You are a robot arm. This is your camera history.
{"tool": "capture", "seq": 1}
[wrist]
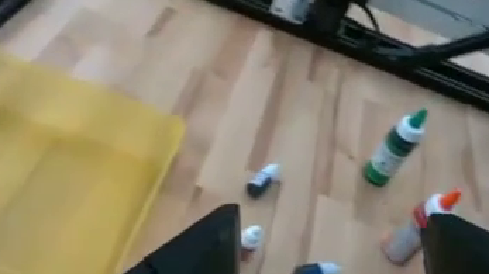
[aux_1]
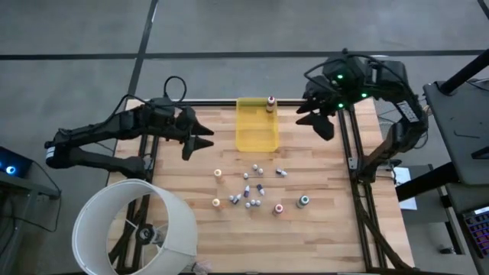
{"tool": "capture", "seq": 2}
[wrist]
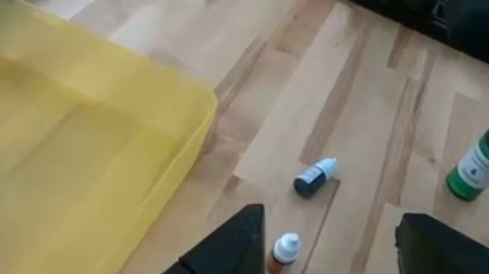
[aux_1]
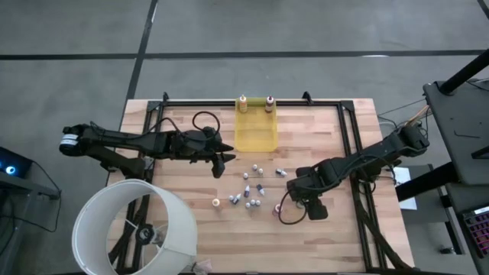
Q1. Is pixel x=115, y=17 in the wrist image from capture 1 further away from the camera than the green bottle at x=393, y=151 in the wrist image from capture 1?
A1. yes

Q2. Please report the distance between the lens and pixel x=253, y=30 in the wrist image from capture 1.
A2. Around 68.0 cm.

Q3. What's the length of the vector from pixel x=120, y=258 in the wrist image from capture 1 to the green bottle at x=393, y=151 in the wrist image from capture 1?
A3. Approximately 30.3 cm.

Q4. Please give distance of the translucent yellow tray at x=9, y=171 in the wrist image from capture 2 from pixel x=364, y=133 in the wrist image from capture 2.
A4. That's roughly 30.6 cm.

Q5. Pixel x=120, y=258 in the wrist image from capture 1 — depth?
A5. Estimated at 40.0 cm.

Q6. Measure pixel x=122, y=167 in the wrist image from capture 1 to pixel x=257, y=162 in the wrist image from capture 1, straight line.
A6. It comes to 14.4 cm.

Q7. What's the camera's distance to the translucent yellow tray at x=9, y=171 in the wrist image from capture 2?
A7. Roughly 35.7 cm from the viewpoint.

